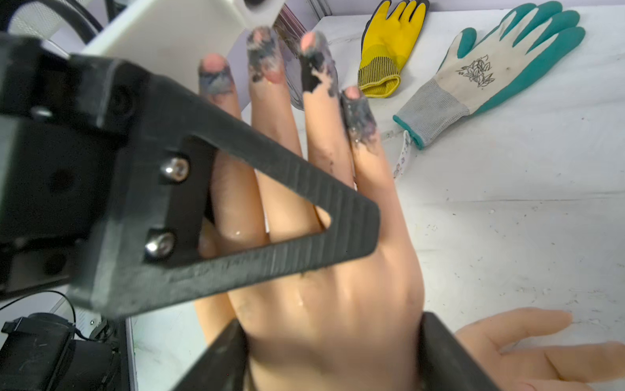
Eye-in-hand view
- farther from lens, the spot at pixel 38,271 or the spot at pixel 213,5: the spot at pixel 213,5
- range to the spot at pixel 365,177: 0.096 m
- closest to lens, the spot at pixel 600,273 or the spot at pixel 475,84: the spot at pixel 600,273
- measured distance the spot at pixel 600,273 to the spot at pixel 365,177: 0.223 m
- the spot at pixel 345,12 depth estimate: 0.654 m
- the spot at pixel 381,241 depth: 0.089 m
